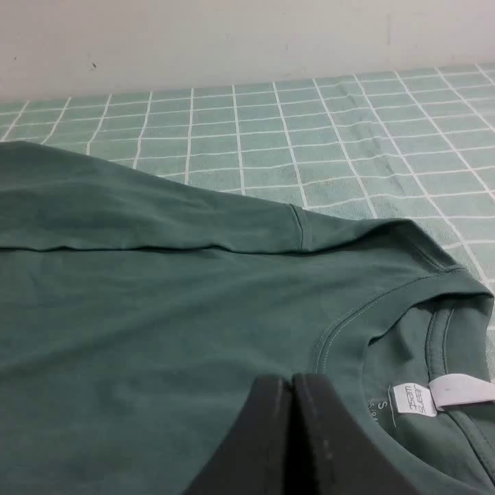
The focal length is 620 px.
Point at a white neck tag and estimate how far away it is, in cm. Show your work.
Location: (415, 398)
Edge pixels: (391, 396), (432, 401)
Span in the image = sqrt((432 - 391)^2 + (401 - 396)^2) = 41 px
Physical span ≈ 2.1 cm
Distance from the camera = focal length * physical span / span in the image = 620 * 2.1 / 41 = 31.8 cm
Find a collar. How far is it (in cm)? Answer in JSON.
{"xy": [368, 315], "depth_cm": 37.1}
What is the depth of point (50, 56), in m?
0.72
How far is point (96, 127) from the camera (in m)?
0.66
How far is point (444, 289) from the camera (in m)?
0.38
